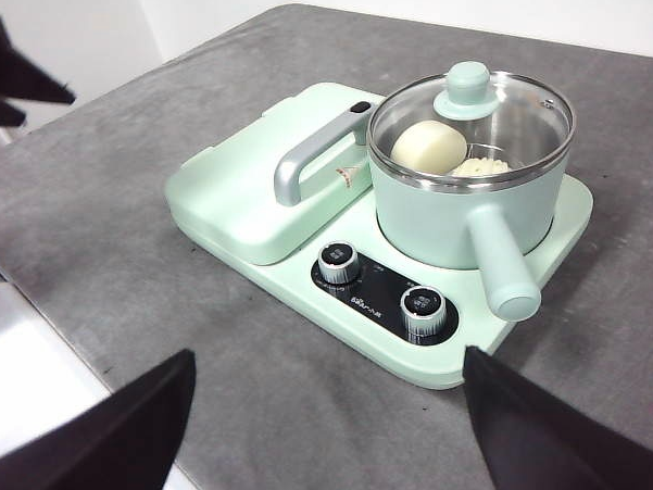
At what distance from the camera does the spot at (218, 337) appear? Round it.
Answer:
18 inches
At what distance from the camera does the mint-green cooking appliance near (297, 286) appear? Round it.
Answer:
16 inches
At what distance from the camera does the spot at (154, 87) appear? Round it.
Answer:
35 inches
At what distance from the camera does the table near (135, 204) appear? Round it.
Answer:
25 inches
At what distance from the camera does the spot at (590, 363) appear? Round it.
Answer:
15 inches
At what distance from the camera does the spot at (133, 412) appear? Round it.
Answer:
4 inches
